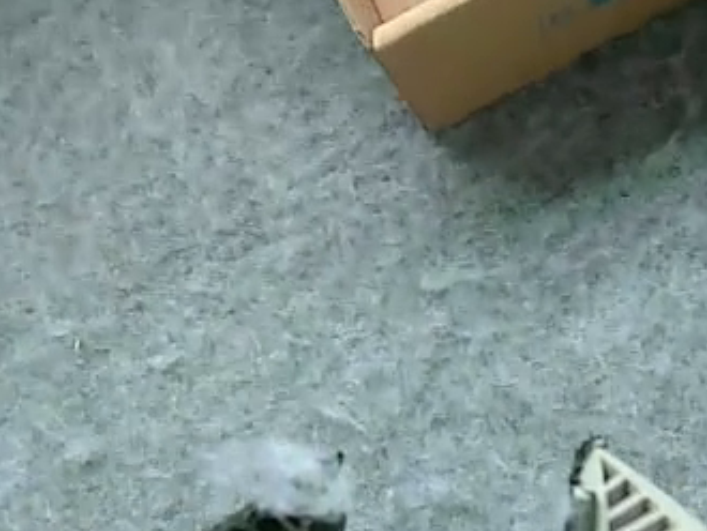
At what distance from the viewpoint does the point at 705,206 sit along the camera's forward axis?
0.213m

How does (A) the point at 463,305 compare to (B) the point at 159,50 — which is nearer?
(A) the point at 463,305

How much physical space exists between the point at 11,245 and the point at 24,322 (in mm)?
22

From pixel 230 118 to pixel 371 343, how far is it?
7.2 centimetres

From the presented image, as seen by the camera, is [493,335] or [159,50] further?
[159,50]

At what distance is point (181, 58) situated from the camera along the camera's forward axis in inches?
10.44

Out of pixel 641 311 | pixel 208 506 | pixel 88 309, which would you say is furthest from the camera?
pixel 88 309

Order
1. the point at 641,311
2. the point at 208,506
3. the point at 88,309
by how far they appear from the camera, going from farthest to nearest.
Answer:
the point at 88,309, the point at 208,506, the point at 641,311

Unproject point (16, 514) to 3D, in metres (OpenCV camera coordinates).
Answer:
(-0.088, 0.065, 0.253)

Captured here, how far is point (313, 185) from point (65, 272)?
73 millimetres

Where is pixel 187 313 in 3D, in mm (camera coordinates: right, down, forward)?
(-42, 12, 249)

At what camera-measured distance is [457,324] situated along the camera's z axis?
225 mm

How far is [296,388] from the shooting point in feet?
0.770

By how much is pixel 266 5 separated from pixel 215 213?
56mm

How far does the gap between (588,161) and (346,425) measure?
0.084 metres

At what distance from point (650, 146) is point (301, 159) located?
3.36 inches

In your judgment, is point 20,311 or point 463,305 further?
point 20,311

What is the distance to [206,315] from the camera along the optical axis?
24.7cm

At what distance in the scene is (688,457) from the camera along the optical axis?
8.00 inches

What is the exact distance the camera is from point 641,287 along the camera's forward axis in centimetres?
21.4

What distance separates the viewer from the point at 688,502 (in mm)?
202

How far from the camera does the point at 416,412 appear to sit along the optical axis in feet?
0.735

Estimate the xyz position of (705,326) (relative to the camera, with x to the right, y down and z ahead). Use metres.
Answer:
(0.077, 0.013, 0.208)
